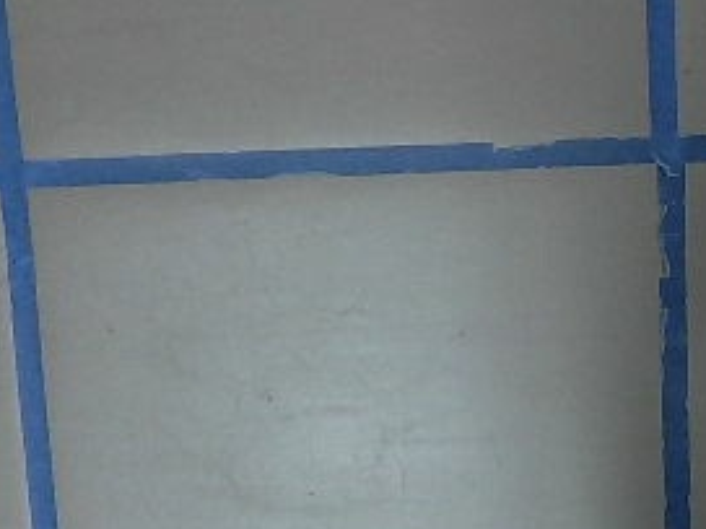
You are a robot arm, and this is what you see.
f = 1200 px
Depth of point x=613, y=444 from the viewer in m? Just the number. 0.439
Point x=523, y=190 — depth in m? Just the number. 0.438
How much is the distance from point x=613, y=444 to point x=689, y=328 in m? Just the number. 0.052
What's the straight distance from point x=523, y=190 over to point x=45, y=125 in m? Just the number. 0.175
distance from point x=227, y=509 to point x=284, y=102 in m? Just the number. 0.154
In this picture, how far from the camera is point x=227, y=509 in m? Just the number. 0.465
What depth does the camera see point x=284, y=102 at in m? Just the number. 0.450
